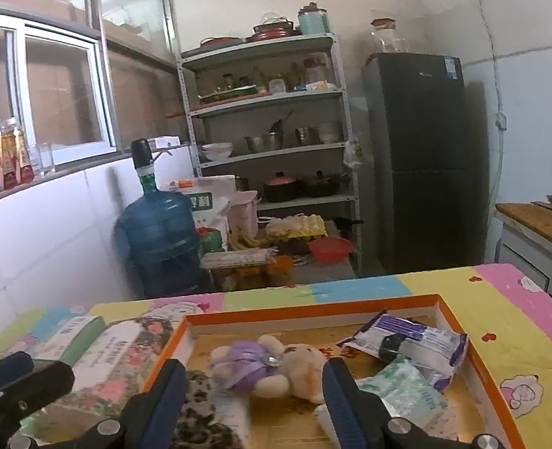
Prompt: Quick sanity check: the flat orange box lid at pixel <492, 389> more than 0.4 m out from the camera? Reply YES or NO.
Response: NO.

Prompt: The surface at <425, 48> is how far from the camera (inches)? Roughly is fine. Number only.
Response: 78

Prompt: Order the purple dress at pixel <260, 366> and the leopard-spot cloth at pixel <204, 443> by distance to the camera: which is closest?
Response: leopard-spot cloth

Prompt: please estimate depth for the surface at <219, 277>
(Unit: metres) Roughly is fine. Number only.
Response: 1.08

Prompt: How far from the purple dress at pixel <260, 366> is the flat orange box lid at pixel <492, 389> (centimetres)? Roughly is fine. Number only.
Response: 19

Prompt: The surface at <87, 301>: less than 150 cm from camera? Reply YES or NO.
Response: YES.

